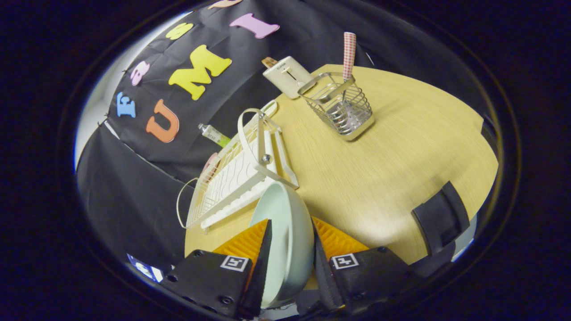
**Question:** Say which is more distant from the camera: the spot at pixel x=192, y=130 or the cream toaster at x=288, y=76.
**Answer:** The spot at pixel x=192, y=130.

**Question:** Range to the pale wooden desk at x=379, y=178?
**Answer:** About 157 mm.

**Question:** Tell me the distance from the viewpoint to the small green-and-white tube at x=215, y=134.
**Answer:** About 576 mm.

**Question:** How far does the spot at pixel x=191, y=175 lie from the point of view of this shot?
**Answer:** About 1036 mm.

**Question:** Report the point-to-point distance between the cream toaster at x=288, y=76 and the pale wooden desk at x=379, y=178.
**Answer:** About 448 mm.

**Question:** For this image, determine the depth of the spot at pixel x=261, y=91.
**Answer:** About 676 mm.

**Question:** am i right that the spot at pixel x=355, y=251 is further from camera than the spot at pixel x=324, y=183
**Answer:** No.

**Question:** Find the distance between the small green-and-white tube at x=215, y=134 and the spot at pixel x=324, y=183.
**Answer:** About 562 mm.

